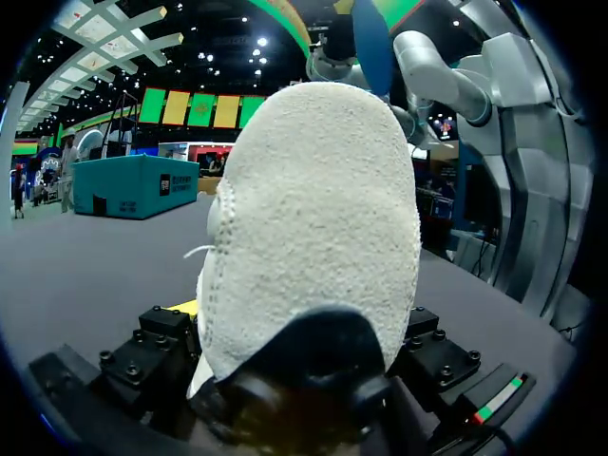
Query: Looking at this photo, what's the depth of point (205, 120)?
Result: Approximately 5.00 metres.
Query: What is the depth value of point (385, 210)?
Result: 0.05 metres, roughly.
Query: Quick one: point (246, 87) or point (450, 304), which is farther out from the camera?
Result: Point (246, 87) is further away.
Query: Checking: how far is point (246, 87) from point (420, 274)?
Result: Just about 6.54 metres.
